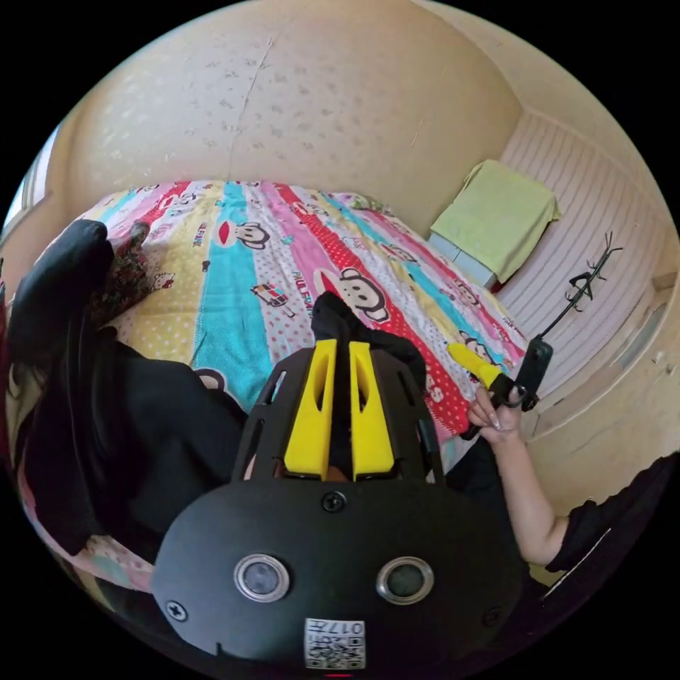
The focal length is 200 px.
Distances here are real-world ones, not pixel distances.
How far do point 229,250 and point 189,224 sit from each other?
9.70 inches

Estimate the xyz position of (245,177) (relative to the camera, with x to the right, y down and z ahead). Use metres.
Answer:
(-0.662, -1.166, 0.982)

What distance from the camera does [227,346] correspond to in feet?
0.94

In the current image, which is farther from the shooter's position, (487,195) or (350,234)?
(487,195)

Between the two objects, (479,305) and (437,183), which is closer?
(479,305)

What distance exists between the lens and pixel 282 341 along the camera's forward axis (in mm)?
334

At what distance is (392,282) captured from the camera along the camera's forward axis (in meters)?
0.62

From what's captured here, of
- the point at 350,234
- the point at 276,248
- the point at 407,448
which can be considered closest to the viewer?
the point at 407,448

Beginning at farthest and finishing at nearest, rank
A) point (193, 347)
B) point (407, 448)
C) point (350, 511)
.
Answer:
point (193, 347), point (407, 448), point (350, 511)

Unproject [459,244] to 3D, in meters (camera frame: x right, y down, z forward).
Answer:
(1.248, -1.081, 1.742)

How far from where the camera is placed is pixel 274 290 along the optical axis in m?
0.42

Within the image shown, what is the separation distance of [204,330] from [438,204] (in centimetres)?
246.6

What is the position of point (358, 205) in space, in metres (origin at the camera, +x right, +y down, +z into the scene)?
(0.123, -1.007, 1.220)

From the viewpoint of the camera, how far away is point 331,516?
4.3 centimetres

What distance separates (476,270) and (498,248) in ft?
1.06

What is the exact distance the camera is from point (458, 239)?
173.5 centimetres

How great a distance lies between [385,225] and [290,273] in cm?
100.5

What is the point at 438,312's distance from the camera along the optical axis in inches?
24.95

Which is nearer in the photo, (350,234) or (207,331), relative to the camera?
(207,331)

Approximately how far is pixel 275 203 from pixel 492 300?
1.31m

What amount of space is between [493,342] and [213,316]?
0.88 metres

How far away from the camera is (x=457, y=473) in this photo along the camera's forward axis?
322 millimetres

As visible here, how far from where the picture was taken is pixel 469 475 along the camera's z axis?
0.32 metres
